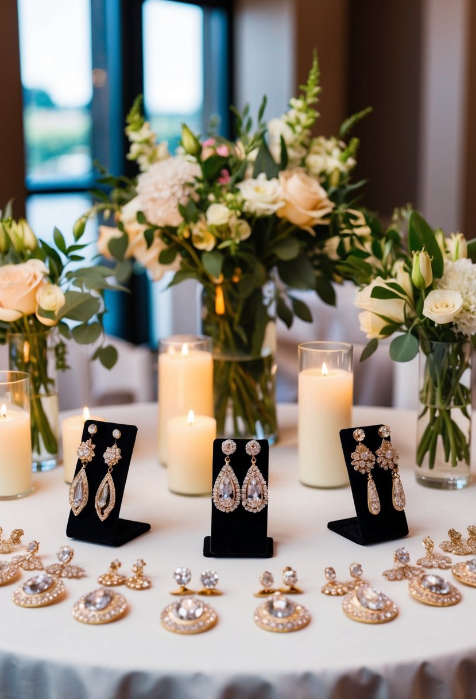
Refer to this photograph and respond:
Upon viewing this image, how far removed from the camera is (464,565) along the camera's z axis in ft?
3.18

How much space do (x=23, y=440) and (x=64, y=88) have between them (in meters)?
3.16

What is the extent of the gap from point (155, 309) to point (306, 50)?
1.75 metres

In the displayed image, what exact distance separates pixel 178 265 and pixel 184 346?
20 cm

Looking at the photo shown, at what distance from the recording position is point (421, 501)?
122 centimetres

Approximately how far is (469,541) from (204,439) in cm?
42

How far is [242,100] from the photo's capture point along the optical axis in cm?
475

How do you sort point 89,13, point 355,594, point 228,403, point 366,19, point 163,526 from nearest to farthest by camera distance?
point 355,594 < point 163,526 < point 228,403 < point 89,13 < point 366,19

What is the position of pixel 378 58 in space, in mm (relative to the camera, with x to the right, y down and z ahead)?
(865, -1791, 4824)

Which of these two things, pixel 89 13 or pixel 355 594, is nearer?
pixel 355 594

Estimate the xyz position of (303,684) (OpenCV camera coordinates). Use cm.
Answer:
(6, 32, 76)

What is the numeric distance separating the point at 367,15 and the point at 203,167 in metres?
3.95

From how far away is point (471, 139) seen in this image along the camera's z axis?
14.4 feet

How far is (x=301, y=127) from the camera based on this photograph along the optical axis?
147 centimetres

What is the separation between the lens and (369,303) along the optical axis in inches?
48.4

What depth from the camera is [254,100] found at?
4672mm

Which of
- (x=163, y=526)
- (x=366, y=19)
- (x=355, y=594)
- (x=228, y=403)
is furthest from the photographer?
(x=366, y=19)

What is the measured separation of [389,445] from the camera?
1.06 m

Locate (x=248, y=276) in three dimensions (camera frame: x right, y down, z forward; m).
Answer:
(0.02, -0.13, 1.40)

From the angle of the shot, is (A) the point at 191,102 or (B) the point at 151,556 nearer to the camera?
(B) the point at 151,556

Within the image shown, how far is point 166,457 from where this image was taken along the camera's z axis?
54.9 inches

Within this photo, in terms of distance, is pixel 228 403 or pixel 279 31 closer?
pixel 228 403

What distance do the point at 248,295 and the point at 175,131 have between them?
331 centimetres
